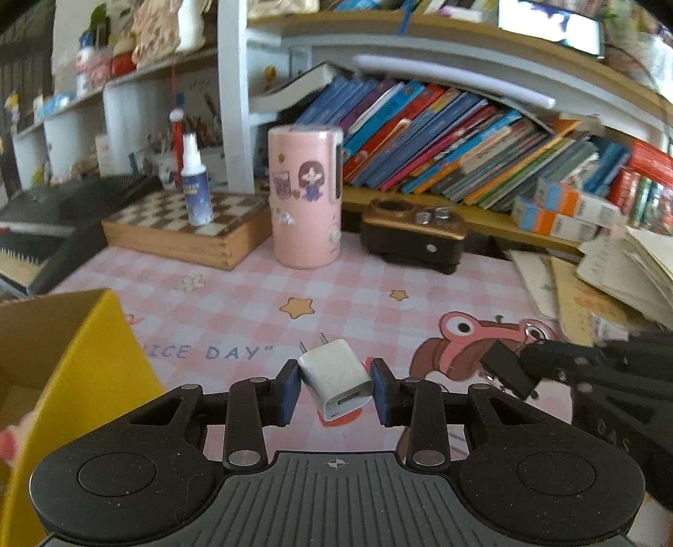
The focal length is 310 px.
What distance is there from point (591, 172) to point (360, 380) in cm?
52.8

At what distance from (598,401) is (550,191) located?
0.406m

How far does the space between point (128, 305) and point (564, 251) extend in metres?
0.605

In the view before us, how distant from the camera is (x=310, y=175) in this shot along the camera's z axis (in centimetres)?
30.8

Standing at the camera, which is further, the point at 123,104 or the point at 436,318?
the point at 123,104

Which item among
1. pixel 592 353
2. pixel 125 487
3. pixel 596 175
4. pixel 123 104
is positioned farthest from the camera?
pixel 123 104

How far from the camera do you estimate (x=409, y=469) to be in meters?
0.057

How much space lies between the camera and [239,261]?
0.380 m

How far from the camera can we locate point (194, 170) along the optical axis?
1.074 feet

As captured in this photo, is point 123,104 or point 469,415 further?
point 123,104

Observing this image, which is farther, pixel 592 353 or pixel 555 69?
pixel 555 69

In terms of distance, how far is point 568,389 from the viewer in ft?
0.737

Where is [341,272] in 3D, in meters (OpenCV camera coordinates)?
(0.004, -0.021, 0.371)

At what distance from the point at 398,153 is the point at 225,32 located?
331 millimetres

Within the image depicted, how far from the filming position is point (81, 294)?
140 millimetres

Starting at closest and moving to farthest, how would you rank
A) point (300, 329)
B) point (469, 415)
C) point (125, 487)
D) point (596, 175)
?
point (125, 487)
point (469, 415)
point (300, 329)
point (596, 175)

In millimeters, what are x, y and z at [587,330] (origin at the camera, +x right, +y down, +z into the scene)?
(290, 47, 279)

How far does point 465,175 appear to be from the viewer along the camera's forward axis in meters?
0.451

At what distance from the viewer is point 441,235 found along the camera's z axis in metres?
0.352

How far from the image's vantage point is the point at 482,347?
275 millimetres

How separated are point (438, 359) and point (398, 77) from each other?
0.407m

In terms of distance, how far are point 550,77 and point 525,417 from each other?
0.548m

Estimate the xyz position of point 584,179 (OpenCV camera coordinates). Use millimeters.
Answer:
(407, -184, 376)
